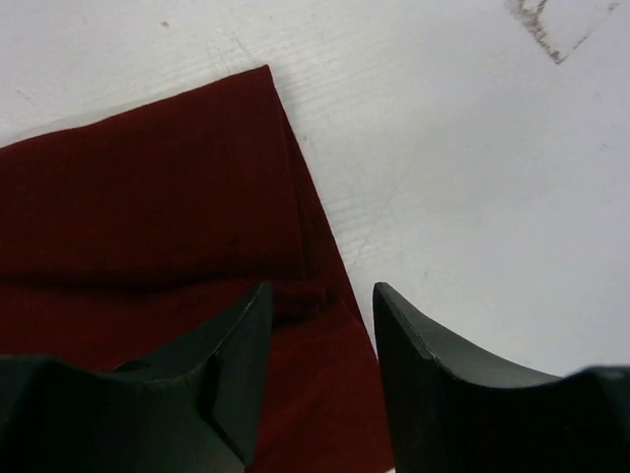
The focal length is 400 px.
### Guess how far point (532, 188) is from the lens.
0.213 metres

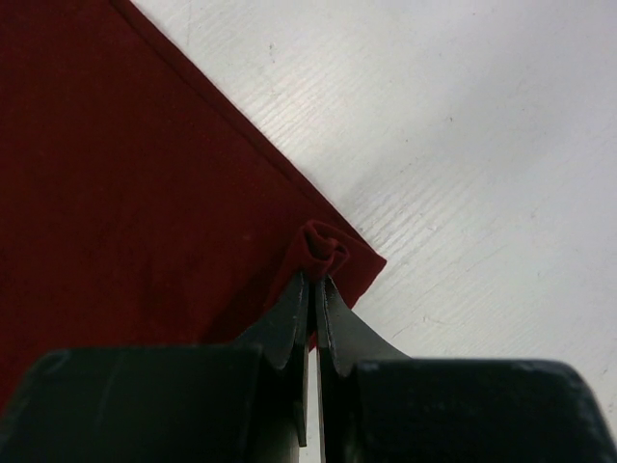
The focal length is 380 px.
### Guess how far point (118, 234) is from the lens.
0.192 metres

